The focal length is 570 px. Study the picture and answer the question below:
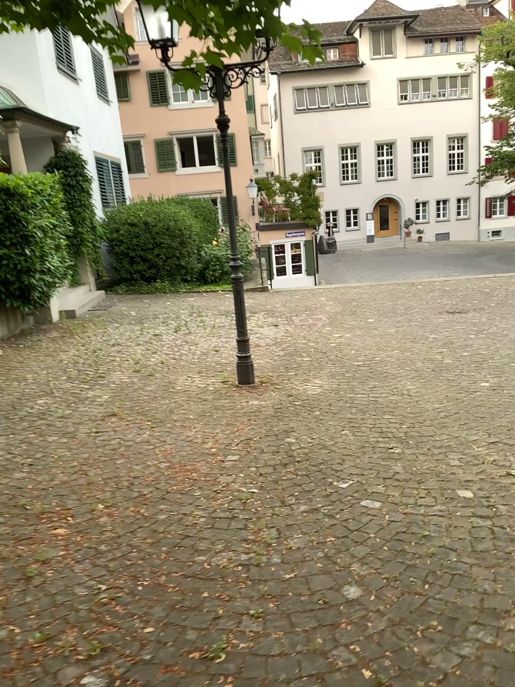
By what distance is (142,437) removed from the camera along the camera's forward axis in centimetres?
442

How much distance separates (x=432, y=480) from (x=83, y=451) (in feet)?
8.08

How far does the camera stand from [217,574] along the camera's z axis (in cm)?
258

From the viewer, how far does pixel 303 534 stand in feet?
9.42

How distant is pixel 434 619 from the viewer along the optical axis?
2.19m

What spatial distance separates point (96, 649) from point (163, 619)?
0.27m

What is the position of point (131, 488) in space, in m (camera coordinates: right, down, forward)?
(-0.79, 0.91, 3.54)

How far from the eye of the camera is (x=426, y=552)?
8.61 ft

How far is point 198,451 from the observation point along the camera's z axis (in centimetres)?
409

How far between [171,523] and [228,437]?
50.8 inches

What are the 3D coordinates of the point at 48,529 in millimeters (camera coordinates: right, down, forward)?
(-1141, 1016, 3105)

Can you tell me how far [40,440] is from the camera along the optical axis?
450cm

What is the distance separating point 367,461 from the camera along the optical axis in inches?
147

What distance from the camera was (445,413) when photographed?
15.0ft

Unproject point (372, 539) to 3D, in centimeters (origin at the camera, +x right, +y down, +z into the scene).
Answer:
(55, 96, 277)

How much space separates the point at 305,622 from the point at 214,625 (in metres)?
0.36

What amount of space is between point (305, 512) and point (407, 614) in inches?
36.7
